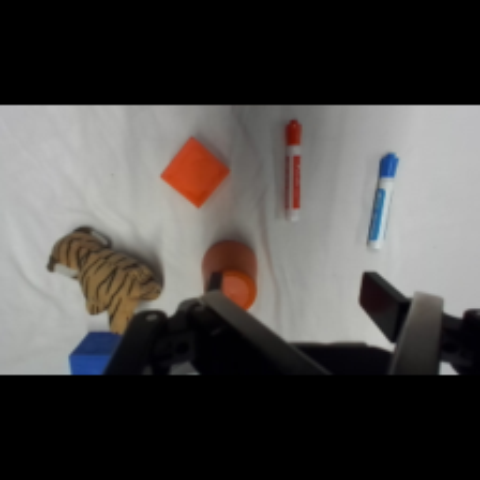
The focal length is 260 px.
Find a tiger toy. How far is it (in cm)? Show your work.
Location: (103, 277)
Edge pixels: (67, 235), (137, 305)
Apparent span = √((137 - 67)² + (305 - 235)²) = 99 px
Actual span ≈ 11.5 cm
Depth = focal length · actual span / apparent span = 260 · 11.5 / 99 = 30.2 cm
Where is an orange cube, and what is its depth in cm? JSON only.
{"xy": [196, 172], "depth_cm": 28.3}
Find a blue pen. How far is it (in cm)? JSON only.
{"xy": [380, 200], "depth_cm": 34.1}
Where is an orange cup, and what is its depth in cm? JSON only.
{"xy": [230, 273], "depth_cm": 27.8}
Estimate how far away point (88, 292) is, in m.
0.291
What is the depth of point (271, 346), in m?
0.079
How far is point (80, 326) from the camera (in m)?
0.369
